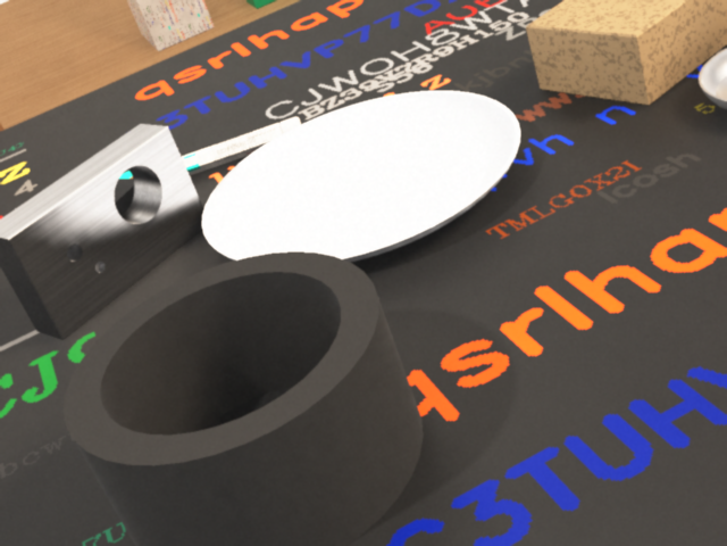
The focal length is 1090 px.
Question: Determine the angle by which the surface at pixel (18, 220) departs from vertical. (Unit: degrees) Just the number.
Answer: 90

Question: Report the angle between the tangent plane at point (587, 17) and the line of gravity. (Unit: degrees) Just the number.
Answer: 90

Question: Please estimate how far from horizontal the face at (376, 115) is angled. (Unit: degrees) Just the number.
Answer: 31

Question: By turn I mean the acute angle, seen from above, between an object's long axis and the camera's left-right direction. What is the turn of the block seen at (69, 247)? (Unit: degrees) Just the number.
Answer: 50

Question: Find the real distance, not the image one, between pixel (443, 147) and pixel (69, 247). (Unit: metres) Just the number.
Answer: 0.170

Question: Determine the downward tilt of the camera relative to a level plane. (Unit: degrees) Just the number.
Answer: 31

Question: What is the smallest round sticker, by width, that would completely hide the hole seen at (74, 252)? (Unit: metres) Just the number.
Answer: 0.008

